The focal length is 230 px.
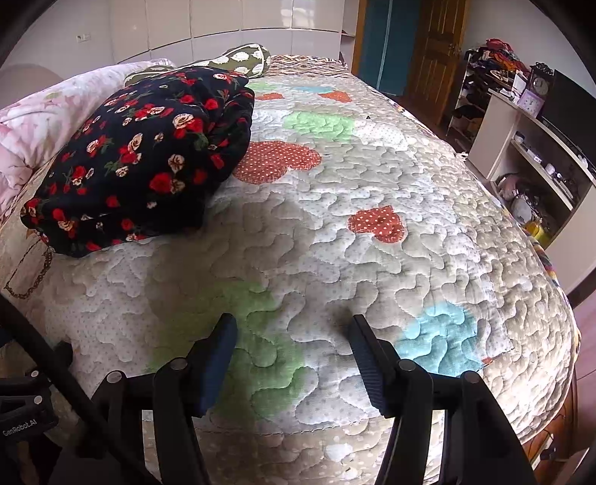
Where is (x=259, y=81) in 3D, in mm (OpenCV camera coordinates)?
(-100, -436, 518)

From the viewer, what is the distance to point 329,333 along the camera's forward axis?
12.7 centimetres

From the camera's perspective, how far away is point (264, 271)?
15.3 centimetres

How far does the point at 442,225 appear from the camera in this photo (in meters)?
0.19

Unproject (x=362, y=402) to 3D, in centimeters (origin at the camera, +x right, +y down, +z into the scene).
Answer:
(3.5, 8.6, 10.2)

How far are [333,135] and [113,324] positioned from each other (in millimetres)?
316

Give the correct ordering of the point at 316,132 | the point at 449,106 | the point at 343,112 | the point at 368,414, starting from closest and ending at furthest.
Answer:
the point at 368,414 → the point at 316,132 → the point at 343,112 → the point at 449,106

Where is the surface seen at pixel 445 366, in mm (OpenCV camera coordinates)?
(93, 75, 110)

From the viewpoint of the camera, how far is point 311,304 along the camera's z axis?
0.457ft

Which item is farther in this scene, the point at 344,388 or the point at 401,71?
the point at 401,71

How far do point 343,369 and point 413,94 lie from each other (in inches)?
131.11

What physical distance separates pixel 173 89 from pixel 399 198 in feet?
0.84

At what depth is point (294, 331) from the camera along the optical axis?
0.420ft

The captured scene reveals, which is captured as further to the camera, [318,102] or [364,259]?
[318,102]

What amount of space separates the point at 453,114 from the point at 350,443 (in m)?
2.56

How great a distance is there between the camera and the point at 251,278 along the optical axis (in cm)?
14.9

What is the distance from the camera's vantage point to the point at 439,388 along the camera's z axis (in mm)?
60

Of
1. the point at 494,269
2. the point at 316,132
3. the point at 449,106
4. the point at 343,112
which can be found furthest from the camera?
the point at 449,106

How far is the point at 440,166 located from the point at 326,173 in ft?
0.55

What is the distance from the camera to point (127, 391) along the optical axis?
53mm

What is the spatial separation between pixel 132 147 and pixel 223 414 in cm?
19.3

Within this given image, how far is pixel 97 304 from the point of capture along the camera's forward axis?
12.4cm

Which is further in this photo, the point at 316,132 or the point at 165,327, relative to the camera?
the point at 316,132
